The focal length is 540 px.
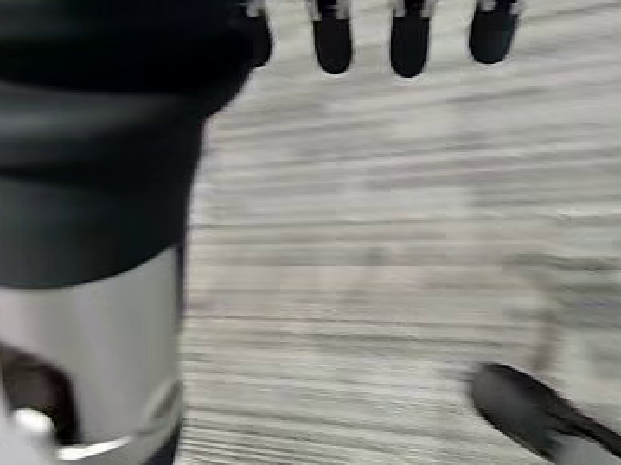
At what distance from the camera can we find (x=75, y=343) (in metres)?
0.14

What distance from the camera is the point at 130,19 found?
7.8 cm

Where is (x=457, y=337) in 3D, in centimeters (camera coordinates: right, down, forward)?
(18.0, 12.8, 66.0)

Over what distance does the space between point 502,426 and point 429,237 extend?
229 millimetres

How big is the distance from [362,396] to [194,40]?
26.47 inches

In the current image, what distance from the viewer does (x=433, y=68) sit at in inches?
26.92

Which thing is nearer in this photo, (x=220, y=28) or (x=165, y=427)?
(x=220, y=28)

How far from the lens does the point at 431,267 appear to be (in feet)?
2.23

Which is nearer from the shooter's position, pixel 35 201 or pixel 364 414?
pixel 35 201

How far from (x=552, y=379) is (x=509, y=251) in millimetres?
149

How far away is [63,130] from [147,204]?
2.7 cm

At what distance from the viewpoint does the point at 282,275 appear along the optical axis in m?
0.77

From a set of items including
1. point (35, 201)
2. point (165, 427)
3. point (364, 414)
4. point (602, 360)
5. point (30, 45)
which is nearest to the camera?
point (30, 45)

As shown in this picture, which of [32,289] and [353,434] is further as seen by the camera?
[353,434]

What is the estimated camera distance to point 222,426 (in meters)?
0.80

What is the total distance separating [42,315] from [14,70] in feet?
0.21

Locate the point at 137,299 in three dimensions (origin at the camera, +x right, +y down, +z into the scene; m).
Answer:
(-0.042, 0.016, 0.142)

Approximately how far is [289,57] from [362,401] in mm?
478

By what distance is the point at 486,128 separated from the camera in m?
0.65

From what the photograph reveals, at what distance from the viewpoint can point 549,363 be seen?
602 mm

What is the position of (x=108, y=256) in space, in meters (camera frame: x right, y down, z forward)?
(-0.042, 0.005, 0.121)

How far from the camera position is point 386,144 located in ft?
2.32

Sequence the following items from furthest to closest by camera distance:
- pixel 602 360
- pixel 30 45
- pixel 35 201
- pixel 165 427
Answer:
pixel 602 360
pixel 165 427
pixel 35 201
pixel 30 45
